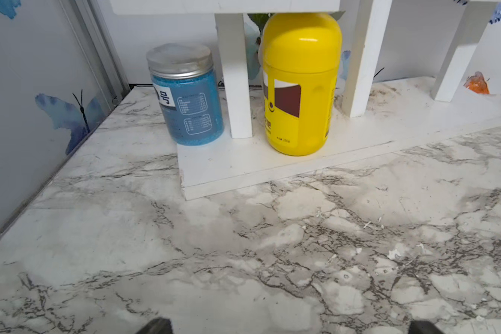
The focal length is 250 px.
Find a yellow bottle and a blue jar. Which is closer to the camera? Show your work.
Yellow bottle: at (299, 84), depth ≈ 22.0 cm
Blue jar: at (184, 95), depth ≈ 24.4 cm
Depths: 22.0 < 24.4
Answer: yellow bottle
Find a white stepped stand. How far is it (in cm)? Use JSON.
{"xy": [315, 158], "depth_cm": 27.8}
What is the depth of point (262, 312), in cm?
18.1
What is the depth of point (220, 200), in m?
0.249
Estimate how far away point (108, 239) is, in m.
0.216
